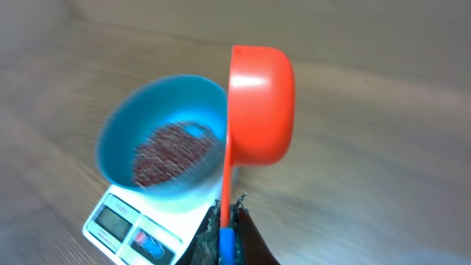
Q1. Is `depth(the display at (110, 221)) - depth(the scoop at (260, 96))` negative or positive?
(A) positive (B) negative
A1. (A)

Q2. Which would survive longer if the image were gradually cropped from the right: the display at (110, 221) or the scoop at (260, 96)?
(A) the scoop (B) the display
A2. (B)

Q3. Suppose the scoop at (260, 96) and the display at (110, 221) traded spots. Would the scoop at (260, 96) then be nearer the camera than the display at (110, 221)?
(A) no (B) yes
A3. (A)

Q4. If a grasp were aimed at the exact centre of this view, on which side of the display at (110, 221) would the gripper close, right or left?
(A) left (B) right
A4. (B)

